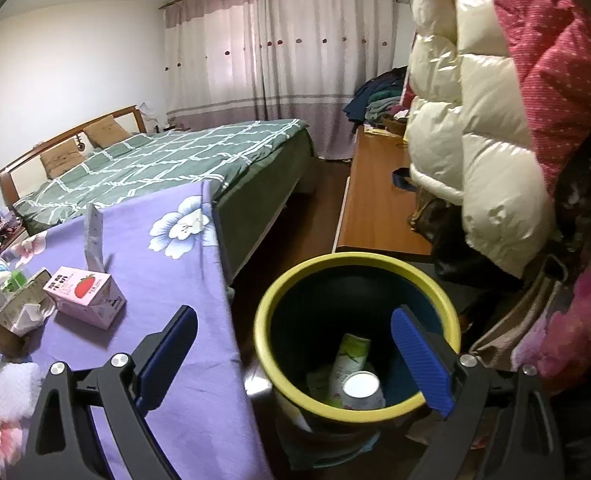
I'd like to know which is nearer the camera: the pink strawberry milk carton at (86,295) or the yellow-rimmed dark bin at (267,304).
the pink strawberry milk carton
Please tell me whether pixel (111,111) or the can at (360,385) is farther from the camera.
pixel (111,111)
Calculate the distance from the green-white carton at (351,357) to pixel (318,289). No need to be exact.
approximately 0.13 m
Camera-wise, the wooden bench at (377,201) or the green-white carton at (351,357), which is closer?
the green-white carton
is pixel (318,289) behind the green checked bed at (165,157) depth-wise
Answer yes or no.
no
How far does the camera sit from pixel (304,61)? No need to be exact.
approximately 2.27 m
farther from camera: pixel (378,308) or pixel (281,339)?
pixel (378,308)
